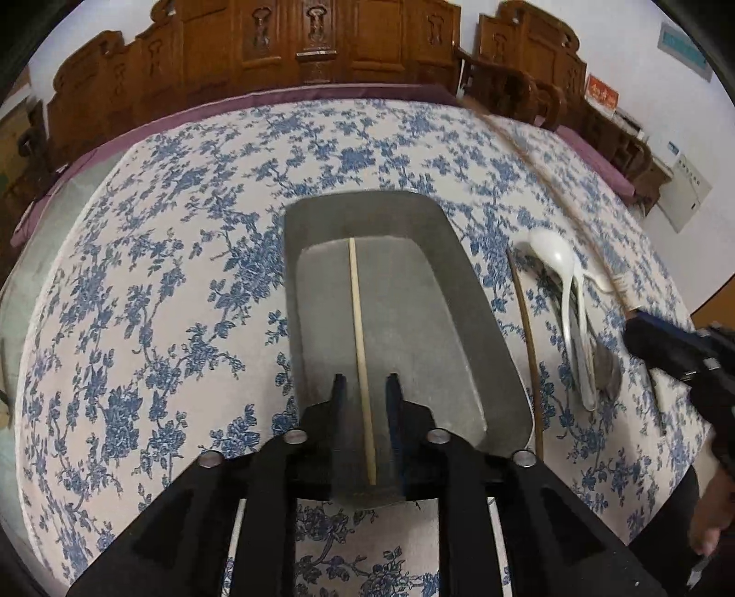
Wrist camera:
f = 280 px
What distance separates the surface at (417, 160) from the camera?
around 343 millimetres

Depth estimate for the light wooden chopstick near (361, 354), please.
around 200 millimetres

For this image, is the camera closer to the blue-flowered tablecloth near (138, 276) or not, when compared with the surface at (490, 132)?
yes

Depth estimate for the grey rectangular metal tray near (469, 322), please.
around 198 millimetres

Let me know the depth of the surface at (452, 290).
around 217 millimetres

